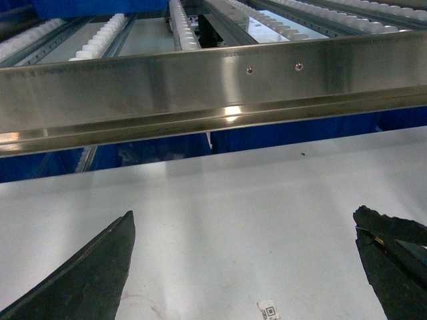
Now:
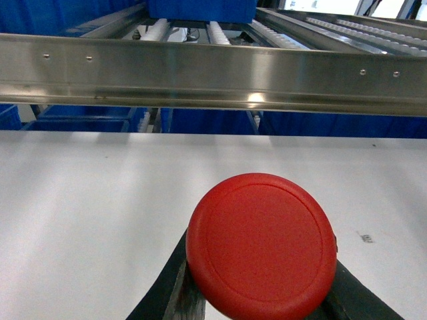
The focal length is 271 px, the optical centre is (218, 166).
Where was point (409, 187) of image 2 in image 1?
[409, 177]
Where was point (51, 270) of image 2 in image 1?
out of view
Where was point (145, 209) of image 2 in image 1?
hidden
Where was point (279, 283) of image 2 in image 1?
moved
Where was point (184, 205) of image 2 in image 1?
[138, 245]
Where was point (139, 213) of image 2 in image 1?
hidden
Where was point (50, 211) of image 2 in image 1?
out of view
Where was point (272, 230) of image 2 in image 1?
moved
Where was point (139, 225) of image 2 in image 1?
hidden
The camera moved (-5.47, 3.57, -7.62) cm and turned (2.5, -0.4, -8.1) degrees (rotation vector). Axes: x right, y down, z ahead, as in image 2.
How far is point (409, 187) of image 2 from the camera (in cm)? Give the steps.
Match in image 1: (409, 177)
Lens distortion: small
Corrected for the turn = (409, 177) rotated by (-2.5, 0.4, 8.1) degrees = (408, 216)
Disparity in y = 216 − 187 = 29 px
Pixels from centre = 216 − 166 = 50 px
Depth = (focal length × move down − pixels from centre × move ahead) ÷ disparity = (271 × 3.57 − 50 × (-7.62)) ÷ 29 = (967.47 − (-381)) ÷ 29 = 1348.47 ÷ 29 = 46.5 cm
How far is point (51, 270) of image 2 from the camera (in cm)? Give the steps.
Match in image 1: out of view, so can't triangulate
Estimated depth ≈ 31.0 cm
